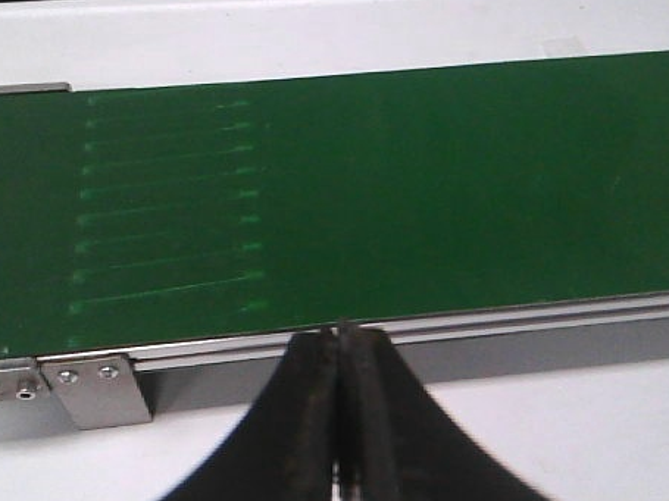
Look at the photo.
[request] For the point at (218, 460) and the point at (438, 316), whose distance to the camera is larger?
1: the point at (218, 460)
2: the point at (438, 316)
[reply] 2: the point at (438, 316)
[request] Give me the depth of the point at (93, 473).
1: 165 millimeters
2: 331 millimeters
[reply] 2: 331 millimeters
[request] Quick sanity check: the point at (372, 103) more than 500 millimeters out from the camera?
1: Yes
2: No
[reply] 2: No
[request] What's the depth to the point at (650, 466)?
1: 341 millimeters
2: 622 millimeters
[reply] 1: 341 millimeters
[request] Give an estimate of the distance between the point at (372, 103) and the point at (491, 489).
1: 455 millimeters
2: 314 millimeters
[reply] 2: 314 millimeters
